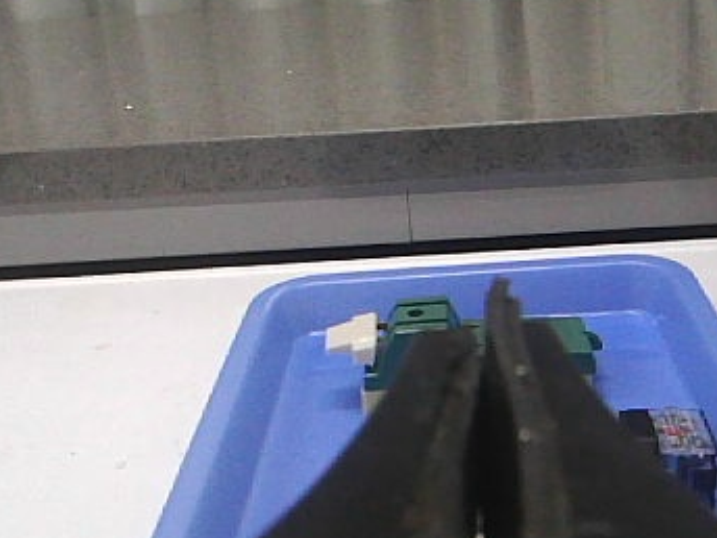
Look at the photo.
So how far away from us is point (153, 313) in this picture in mm? Format: JSON

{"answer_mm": 695}

Give the depth of point (109, 182) relative to the camera. Give it in mm. Format: JSON

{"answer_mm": 739}

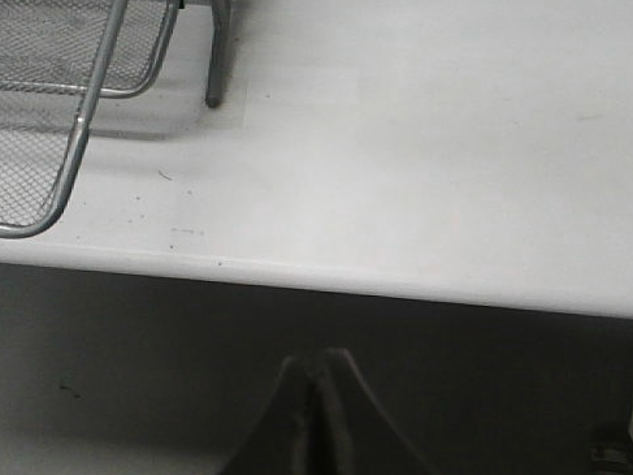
So how far away from us is point (198, 303) in this picture in mm? Format: JSON

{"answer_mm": 1162}

Give the depth of point (387, 450) relative to the camera. Give it in mm. Format: JSON

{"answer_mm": 79}

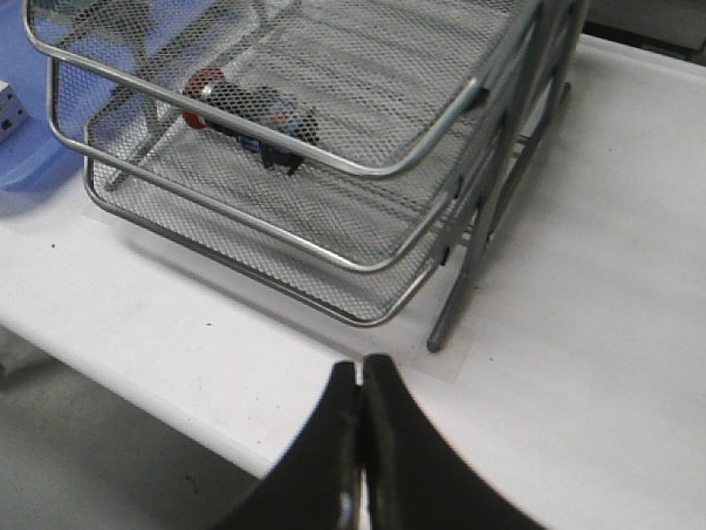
So how far away from us is point (691, 406) in this picture in mm? Format: JSON

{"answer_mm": 349}

Give the depth of point (430, 524) relative to the camera. Give it in mm. Format: JSON

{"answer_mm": 62}

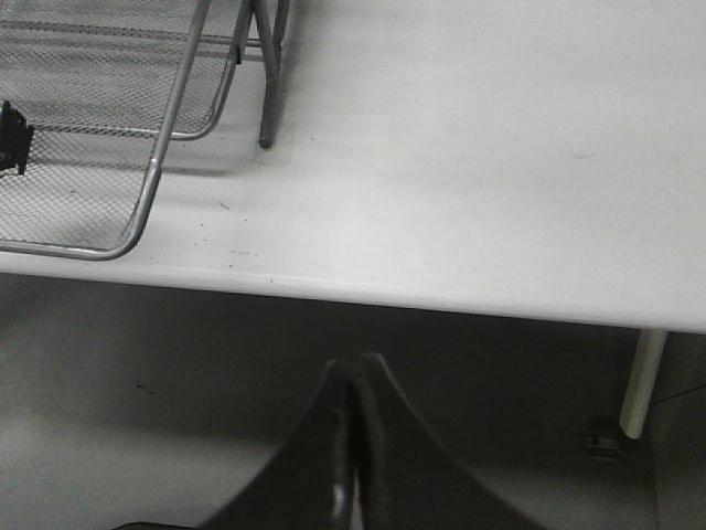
So how far away from us is point (28, 366) in this picture in mm? Format: JSON

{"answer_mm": 1155}

Give the depth of point (105, 512) relative to the camera. Give it in mm. Format: JSON

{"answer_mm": 1029}

